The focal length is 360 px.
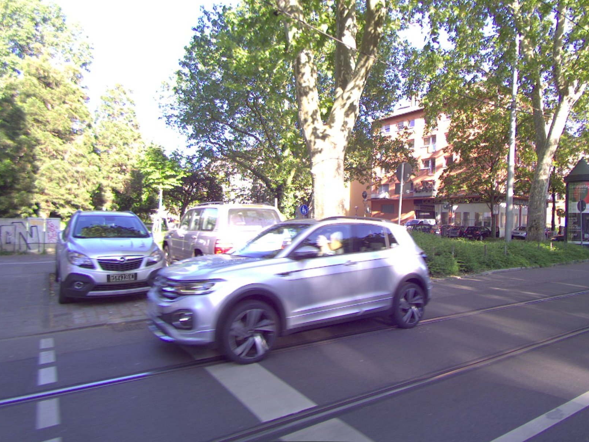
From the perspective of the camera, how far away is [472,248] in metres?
13.3

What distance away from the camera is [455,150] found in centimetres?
3835

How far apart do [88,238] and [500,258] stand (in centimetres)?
1350

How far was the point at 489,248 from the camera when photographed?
13853 mm

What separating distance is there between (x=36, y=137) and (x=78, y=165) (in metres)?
3.85

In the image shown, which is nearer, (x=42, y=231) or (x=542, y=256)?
(x=42, y=231)

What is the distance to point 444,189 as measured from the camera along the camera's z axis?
119ft

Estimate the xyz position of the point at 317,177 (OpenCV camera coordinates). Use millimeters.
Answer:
(711, -1251, 10844)

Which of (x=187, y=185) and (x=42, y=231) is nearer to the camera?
(x=42, y=231)

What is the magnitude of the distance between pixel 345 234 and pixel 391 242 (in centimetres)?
117

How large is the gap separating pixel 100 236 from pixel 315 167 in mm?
6043

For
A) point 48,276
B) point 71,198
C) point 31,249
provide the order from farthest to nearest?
point 71,198
point 31,249
point 48,276

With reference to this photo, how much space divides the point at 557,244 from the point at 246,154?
3176cm

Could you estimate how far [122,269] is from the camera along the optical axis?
21.2 ft

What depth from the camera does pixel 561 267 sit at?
13061 millimetres

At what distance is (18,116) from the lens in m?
30.4

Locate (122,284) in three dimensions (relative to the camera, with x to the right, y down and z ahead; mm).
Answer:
(-3007, 1075, 6491)

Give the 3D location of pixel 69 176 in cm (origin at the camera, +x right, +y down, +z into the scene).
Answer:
(-2080, -397, 3463)

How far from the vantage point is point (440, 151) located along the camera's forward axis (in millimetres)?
45129

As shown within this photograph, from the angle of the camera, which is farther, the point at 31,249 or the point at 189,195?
the point at 189,195

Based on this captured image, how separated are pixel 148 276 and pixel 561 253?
18.0m

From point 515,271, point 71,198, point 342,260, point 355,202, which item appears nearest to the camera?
point 342,260

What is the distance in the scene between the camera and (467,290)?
26.7 feet
